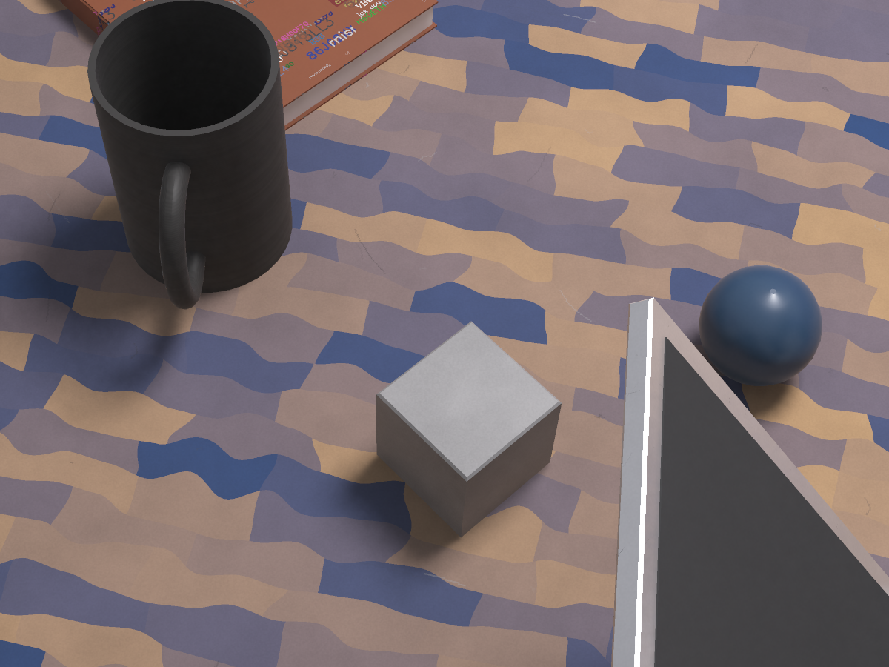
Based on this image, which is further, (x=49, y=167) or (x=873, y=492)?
(x=49, y=167)

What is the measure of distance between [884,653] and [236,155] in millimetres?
307

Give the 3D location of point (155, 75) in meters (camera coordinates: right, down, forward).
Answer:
(-0.122, -0.109, 0.635)

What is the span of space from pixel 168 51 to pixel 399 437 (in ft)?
0.63

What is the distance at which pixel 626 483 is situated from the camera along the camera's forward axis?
0.41m

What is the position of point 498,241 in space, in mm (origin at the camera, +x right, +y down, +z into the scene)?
(24, -41, 676)

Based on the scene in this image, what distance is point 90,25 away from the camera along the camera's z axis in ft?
2.41

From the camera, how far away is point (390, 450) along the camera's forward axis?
0.60m

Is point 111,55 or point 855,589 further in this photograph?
point 111,55

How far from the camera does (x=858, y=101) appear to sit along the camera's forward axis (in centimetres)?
72.9

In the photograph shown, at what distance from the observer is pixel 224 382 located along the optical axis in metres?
0.63

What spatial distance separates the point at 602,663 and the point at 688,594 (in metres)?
0.17

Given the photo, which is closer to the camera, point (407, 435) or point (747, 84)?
point (407, 435)

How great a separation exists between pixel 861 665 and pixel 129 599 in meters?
0.27

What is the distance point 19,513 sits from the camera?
596mm

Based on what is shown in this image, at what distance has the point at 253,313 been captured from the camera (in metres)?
0.65

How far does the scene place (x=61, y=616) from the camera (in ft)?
1.88
